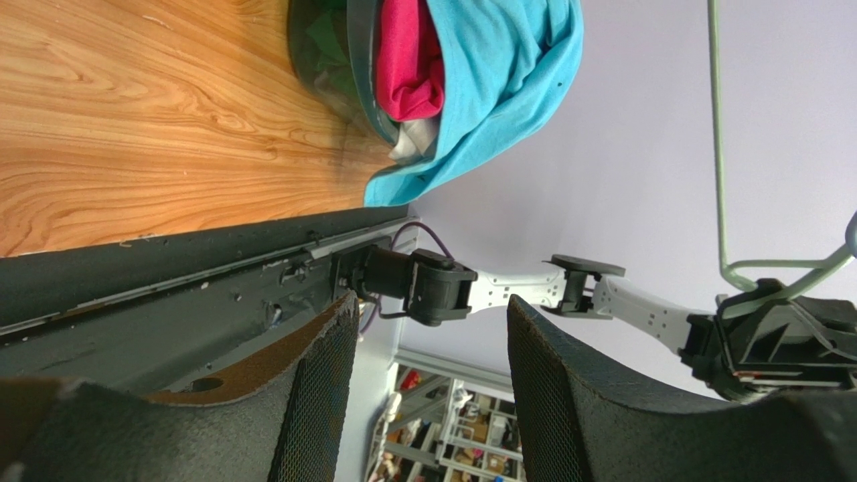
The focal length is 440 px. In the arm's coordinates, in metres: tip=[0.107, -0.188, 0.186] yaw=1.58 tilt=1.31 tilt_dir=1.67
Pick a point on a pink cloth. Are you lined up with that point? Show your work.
Pink cloth: pixel (409, 72)
Where the gripper would land if lowered vertically: (19, 206)
Error right in the picture ≈ 0.216 m
Error up in the picture ≈ -0.019 m (as if seen from straight overhead; perspective puts the point's pixel above the landing spot)
Picture right, in the arm's axes = (cos(yaw), sin(yaw)) = (cos(1.58), sin(1.58)) = (-0.009, 1.000)
Picture up, in the arm's axes = (-sin(yaw), cos(yaw)) = (-1.000, -0.009)
Move = error right × picture right + error up × picture up = 0.216 × (-0.009, 1.000) + (-0.019) × (-1.000, -0.009) = (0.017, 0.216) m
Goal = tip + move = (0.107, -0.188) + (0.017, 0.216) = (0.124, 0.028) m
Length of the move = √(0.017² + 0.216²) = 0.217 m
Lined up (within 0.02 m)? 0.217 ≥ 0.02, so no
